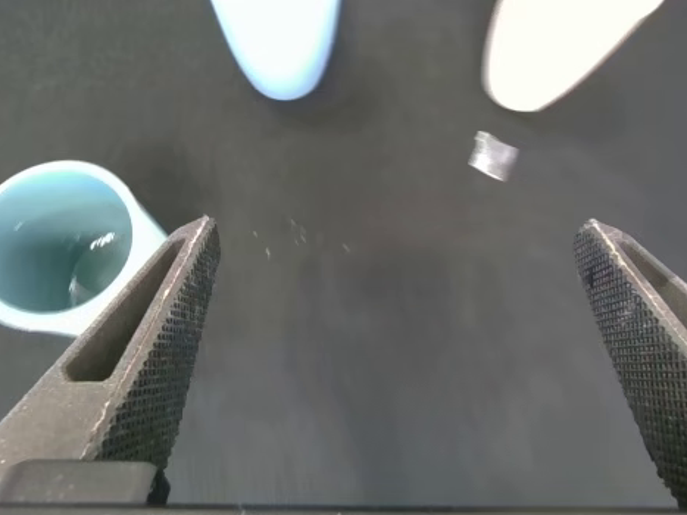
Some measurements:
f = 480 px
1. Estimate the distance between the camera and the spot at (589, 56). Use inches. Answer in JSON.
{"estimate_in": 10.9}
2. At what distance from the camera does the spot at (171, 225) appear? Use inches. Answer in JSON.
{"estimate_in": 12.1}
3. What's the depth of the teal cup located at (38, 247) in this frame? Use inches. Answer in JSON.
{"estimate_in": 9.5}
